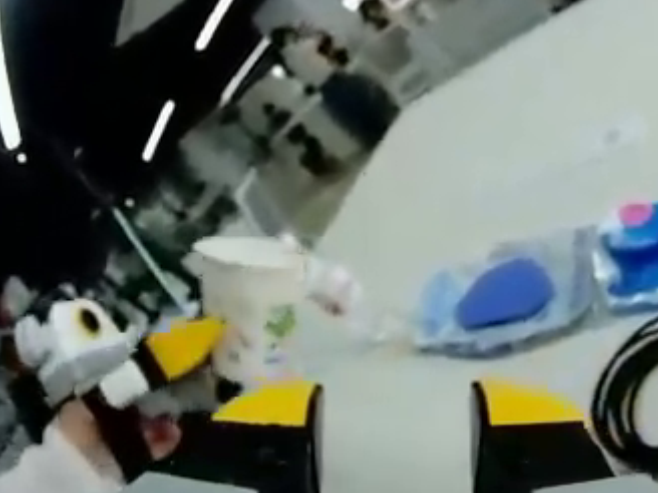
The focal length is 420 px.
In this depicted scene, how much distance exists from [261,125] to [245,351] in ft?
16.348

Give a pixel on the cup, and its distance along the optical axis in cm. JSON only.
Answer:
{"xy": [251, 303], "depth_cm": 23.3}

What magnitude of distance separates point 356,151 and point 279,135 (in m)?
0.997

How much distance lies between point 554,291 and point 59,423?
420 mm

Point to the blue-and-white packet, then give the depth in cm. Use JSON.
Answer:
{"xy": [508, 297], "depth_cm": 38.4}

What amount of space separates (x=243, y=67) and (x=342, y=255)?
14.967 feet

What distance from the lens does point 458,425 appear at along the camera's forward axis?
1.133 feet

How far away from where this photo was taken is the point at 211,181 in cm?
510.5

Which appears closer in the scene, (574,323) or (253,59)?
(574,323)

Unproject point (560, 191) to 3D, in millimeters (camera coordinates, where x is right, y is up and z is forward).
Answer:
(264, 59, 433)

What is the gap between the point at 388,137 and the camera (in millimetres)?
1162

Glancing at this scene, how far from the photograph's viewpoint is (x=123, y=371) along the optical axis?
0.791 feet

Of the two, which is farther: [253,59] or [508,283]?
[253,59]

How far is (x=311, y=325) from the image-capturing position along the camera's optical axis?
28.68 inches

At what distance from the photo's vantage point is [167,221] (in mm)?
5121

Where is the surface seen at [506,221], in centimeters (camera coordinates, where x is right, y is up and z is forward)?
(21.5, 2.8, 48.6)

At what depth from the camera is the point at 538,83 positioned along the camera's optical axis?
647 millimetres

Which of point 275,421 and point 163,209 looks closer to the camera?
point 275,421

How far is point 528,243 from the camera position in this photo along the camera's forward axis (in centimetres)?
40.9
